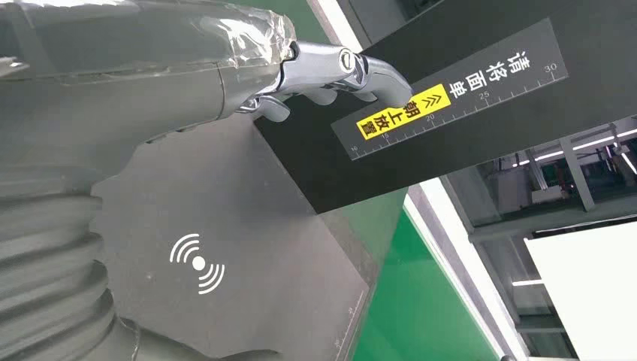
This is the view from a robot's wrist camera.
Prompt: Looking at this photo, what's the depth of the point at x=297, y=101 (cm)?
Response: It's 35.1cm away.

